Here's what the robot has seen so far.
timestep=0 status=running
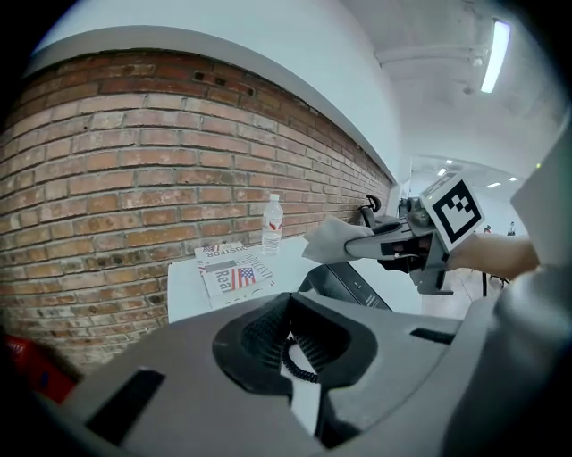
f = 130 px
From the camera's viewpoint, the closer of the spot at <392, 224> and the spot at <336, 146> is the spot at <392, 224>.
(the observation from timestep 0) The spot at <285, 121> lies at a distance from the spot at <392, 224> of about 59.5 cm.
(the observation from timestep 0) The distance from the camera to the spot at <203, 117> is 31.6 cm.
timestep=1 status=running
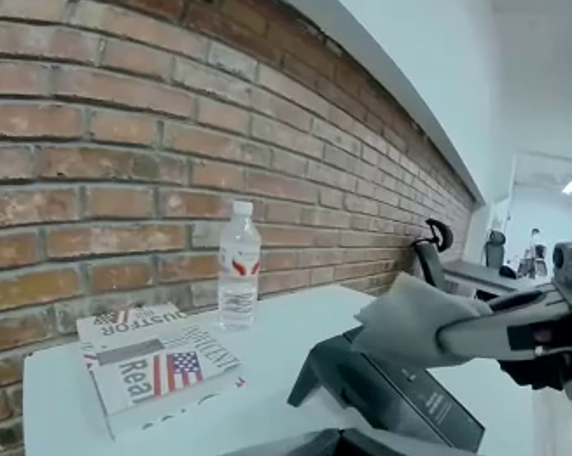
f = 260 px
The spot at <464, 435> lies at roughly 16.8 cm from the camera.
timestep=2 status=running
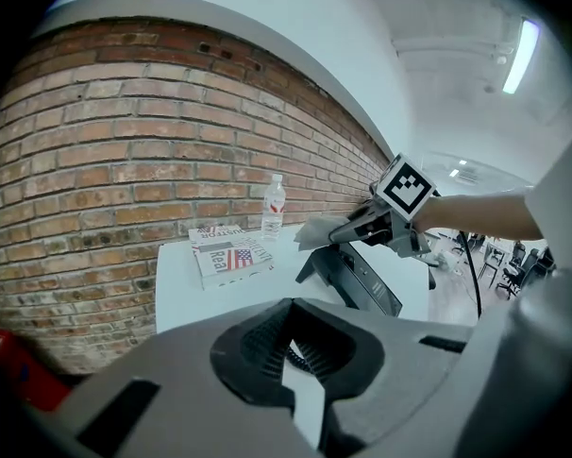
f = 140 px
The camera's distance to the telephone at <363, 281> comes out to 23.4 cm.
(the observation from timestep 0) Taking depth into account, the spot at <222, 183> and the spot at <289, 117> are 43.4 cm apart.
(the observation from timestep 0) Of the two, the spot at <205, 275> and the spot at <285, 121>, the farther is the spot at <285, 121>.
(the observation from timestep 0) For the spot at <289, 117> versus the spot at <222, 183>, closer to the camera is the spot at <222, 183>.
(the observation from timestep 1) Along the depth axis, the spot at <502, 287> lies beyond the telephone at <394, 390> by 113.5 cm.
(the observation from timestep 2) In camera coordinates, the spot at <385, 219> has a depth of 19.5 cm.
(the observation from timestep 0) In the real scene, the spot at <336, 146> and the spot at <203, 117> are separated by 77.9 cm, point to point.
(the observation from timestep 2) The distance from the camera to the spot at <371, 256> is 48.0 cm.
